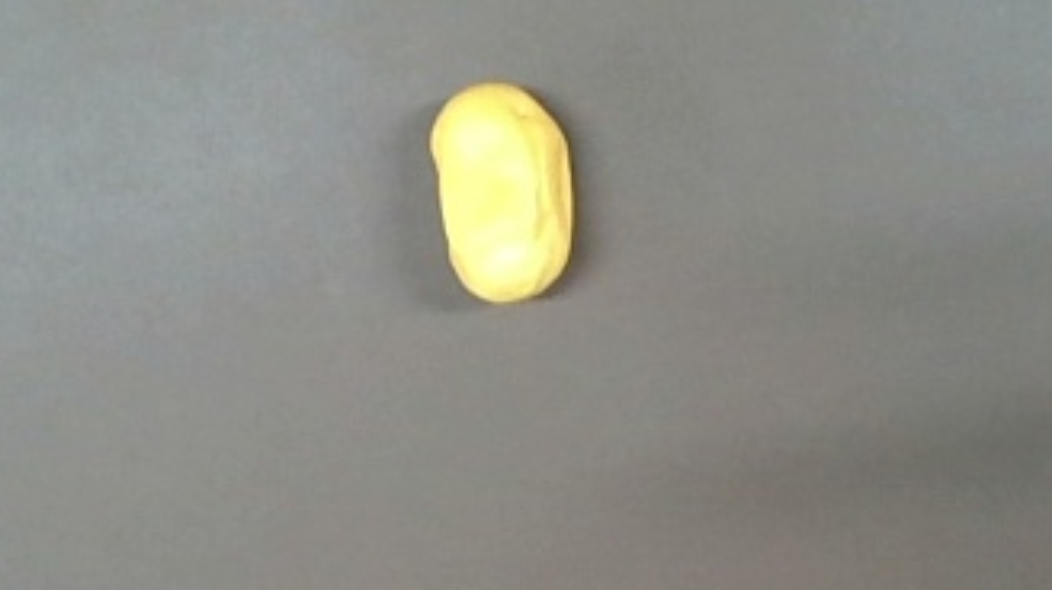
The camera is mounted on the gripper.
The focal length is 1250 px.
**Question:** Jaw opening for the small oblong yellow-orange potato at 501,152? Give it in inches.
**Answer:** 2.2 inches

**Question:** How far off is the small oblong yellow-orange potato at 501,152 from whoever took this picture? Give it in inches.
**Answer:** 20.1 inches

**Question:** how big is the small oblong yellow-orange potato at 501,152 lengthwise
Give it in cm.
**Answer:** 8.8 centimeters

